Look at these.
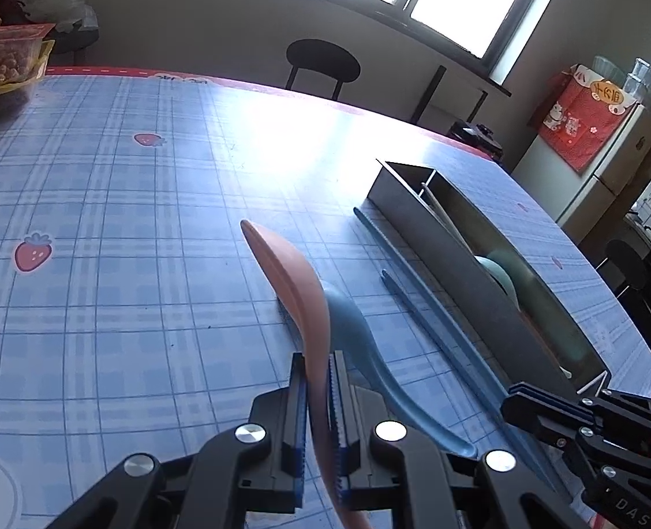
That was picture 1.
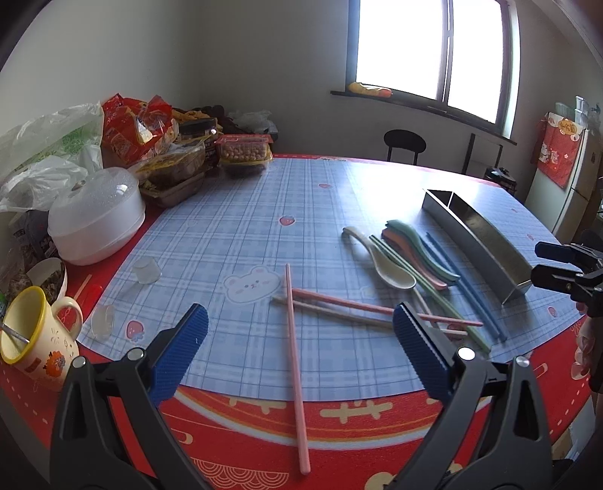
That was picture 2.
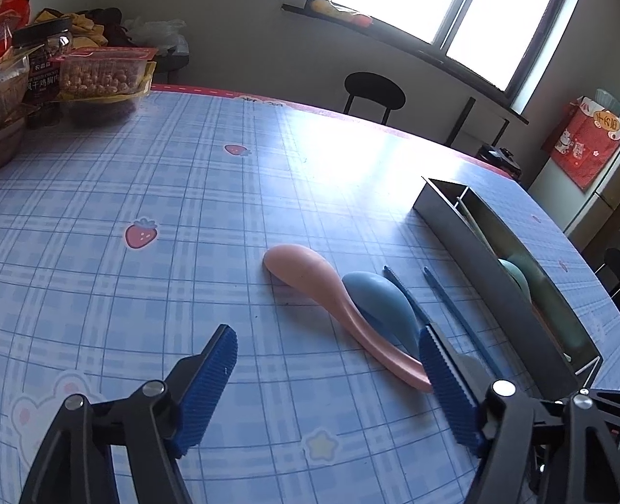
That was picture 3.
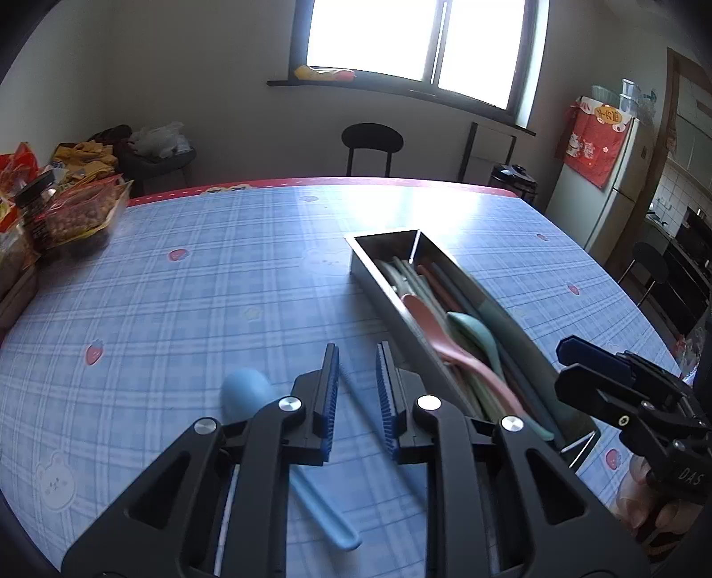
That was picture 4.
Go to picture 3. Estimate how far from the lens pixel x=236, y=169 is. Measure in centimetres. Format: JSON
{"result_cm": 28.1}
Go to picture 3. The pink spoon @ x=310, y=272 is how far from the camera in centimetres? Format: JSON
{"result_cm": 19.2}
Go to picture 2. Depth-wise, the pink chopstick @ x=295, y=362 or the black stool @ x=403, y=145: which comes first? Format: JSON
{"result": "pink chopstick"}
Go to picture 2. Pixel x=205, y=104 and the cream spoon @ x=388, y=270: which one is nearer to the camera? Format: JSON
{"result": "cream spoon @ x=388, y=270"}
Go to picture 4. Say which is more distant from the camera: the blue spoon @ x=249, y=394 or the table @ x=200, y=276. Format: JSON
{"result": "table"}
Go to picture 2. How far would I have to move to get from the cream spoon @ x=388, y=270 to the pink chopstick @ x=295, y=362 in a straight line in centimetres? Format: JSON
{"result_cm": 16.3}
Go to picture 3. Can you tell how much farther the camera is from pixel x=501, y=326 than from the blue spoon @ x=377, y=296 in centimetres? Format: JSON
{"result_cm": 3.7}
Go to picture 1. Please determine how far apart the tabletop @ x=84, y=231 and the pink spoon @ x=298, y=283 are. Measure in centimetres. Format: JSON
{"result_cm": 15.1}
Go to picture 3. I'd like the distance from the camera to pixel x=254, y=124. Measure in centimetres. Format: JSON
{"result_cm": 37.5}
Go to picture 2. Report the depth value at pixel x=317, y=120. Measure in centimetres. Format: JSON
{"result_cm": 121.7}
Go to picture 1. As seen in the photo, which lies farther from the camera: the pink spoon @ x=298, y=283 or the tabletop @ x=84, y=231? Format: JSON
{"result": "tabletop"}
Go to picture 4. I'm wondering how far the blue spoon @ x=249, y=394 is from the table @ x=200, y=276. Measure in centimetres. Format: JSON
{"result_cm": 16.2}
